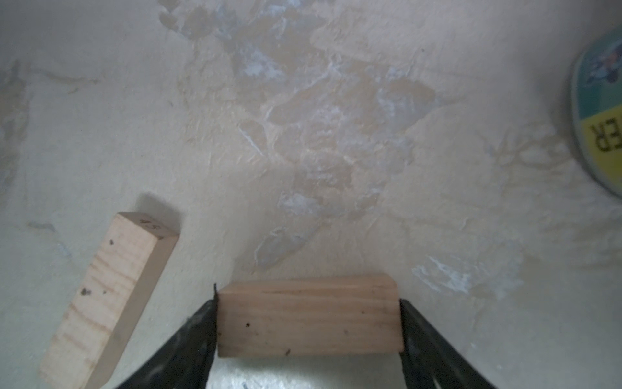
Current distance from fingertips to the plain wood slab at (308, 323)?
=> approx. 0.008 m
